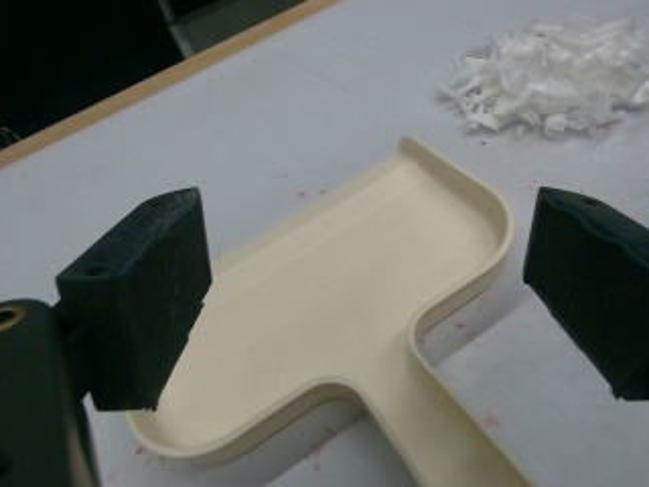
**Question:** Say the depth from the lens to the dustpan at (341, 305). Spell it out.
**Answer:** twenty centimetres

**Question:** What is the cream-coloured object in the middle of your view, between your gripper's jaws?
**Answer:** A dustpan

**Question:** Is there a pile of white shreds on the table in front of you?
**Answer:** Yes, there is.

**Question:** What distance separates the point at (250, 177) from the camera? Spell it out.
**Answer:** twenty-eight centimetres

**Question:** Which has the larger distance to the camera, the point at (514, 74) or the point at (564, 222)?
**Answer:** the point at (514, 74)

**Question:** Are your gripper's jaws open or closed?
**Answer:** The gripper's jaws are open, with a wide gap between them.

